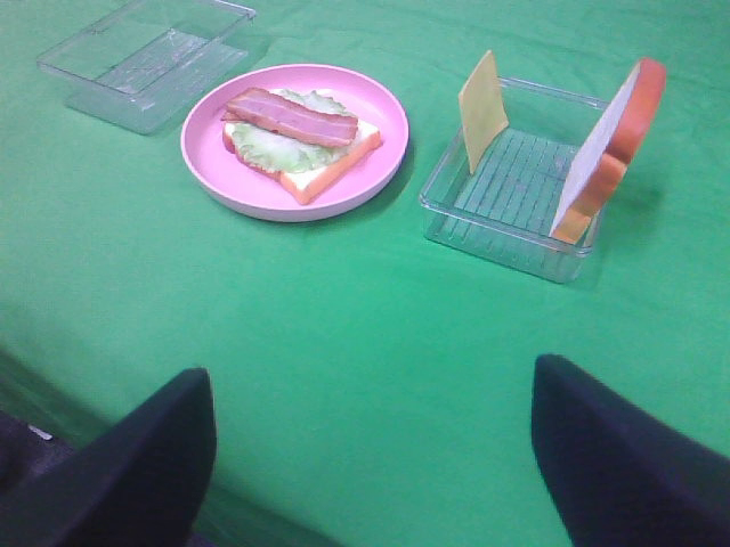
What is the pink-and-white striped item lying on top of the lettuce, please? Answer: A strip of bacon
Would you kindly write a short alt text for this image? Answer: A robot gripper's view of a green tabletop with food on a round dish and see-through containers nearby.
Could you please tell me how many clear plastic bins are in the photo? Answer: There are two clear plastic bins.
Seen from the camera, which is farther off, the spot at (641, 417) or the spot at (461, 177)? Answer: spot at (461, 177)
